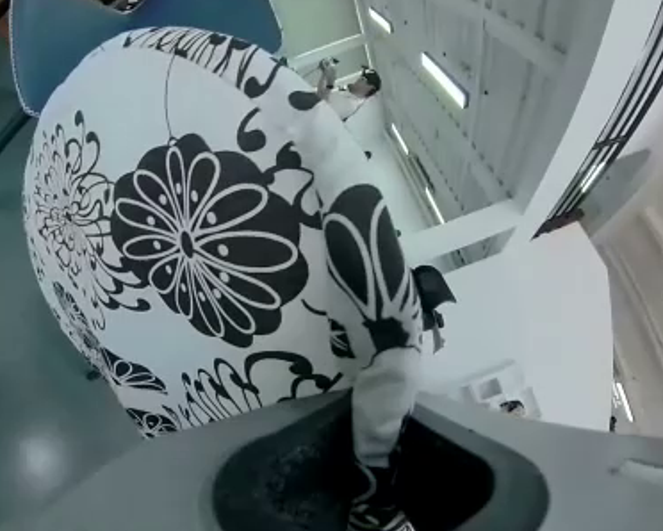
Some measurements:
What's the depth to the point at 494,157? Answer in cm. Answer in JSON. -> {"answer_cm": 274.6}
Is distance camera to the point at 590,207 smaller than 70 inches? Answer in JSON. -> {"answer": false}
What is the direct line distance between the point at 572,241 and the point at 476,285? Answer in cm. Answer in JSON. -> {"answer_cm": 157.4}
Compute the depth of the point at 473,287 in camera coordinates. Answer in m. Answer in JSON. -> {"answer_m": 2.974}
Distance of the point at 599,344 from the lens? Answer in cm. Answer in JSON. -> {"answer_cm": 225.2}
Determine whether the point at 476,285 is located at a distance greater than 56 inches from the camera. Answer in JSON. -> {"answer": true}
